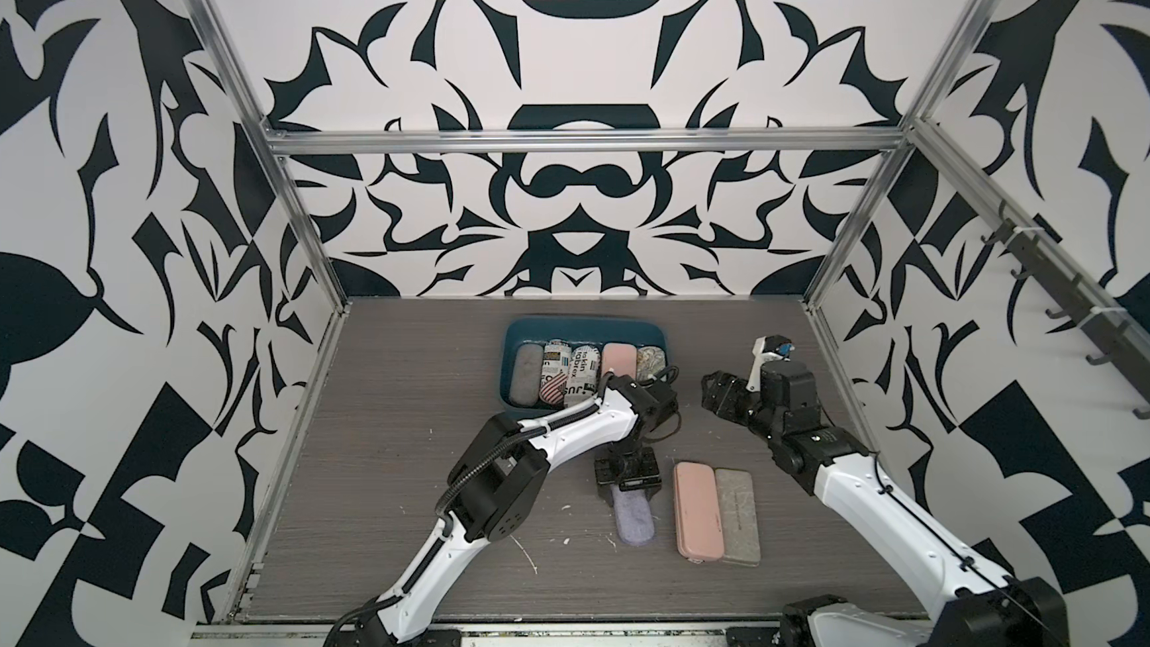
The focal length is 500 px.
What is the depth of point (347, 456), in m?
0.976
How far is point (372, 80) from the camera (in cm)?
87.0
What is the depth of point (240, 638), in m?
0.785
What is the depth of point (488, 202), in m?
1.074
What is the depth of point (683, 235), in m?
1.135
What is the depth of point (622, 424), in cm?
67.4
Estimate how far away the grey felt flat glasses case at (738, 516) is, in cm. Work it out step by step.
Endpoints: (733, 468), (743, 565)
Actual size: about 16.4 cm
Apparent size = sqrt((743 - 733)^2 + (565 - 468)^2) = 98 px
Distance = focal length * actual size / apparent size = 500 * 16.4 / 98 = 83.7 cm
